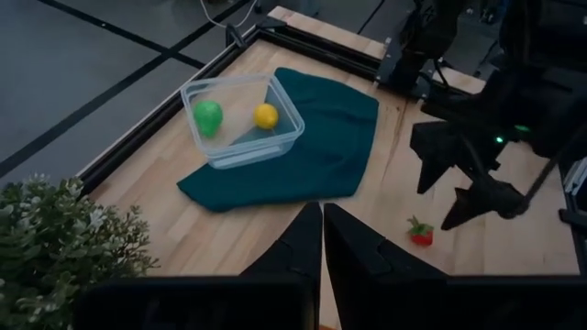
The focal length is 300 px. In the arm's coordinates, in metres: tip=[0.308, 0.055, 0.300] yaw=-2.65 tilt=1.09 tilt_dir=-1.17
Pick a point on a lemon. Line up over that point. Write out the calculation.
Lemon: pixel (266, 115)
Where the gripper would land: below the picture
Offset right in the picture ≈ -0.023 m
Offset up in the picture ≈ 0.360 m
Picture right, in the arm's axes = (cos(yaw), sin(yaw)) = (cos(-2.65), sin(-2.65)) = (-0.882, -0.472)
Picture up, in the arm's axes = (-sin(yaw), cos(yaw)) = (0.472, -0.882)
Move = offset right × picture right + offset up × picture up = -0.023 × (-0.882, -0.472) + 0.360 × (0.472, -0.882) = (0.190, -0.307) m
New position = tip + move = (0.308, 0.055) + (0.190, -0.307) = (0.498, -0.252) m
Distance to move = √(0.190² + (-0.307)²) = 0.361 m
Lined up already (within 0.02 m)? 0.361 ≥ 0.02, so no
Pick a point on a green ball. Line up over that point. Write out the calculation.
Green ball: pixel (208, 116)
Where the gripper would land: below the picture
Offset right in the picture ≈ -0.119 m
Offset up in the picture ≈ 0.342 m
Picture right, in the arm's axes = (cos(yaw), sin(yaw)) = (cos(-2.65), sin(-2.65)) = (-0.882, -0.472)
Picture up, in the arm's axes = (-sin(yaw), cos(yaw)) = (0.472, -0.882)
Move = offset right × picture right + offset up × picture up = -0.119 × (-0.882, -0.472) + 0.342 × (0.472, -0.882) = (0.266, -0.245) m
New position = tip + move = (0.308, 0.055) + (0.266, -0.245) = (0.574, -0.190) m
Distance to move = √(0.266² + (-0.245)²) = 0.362 m
Lined up already (within 0.02 m)? 0.362 ≥ 0.02, so no
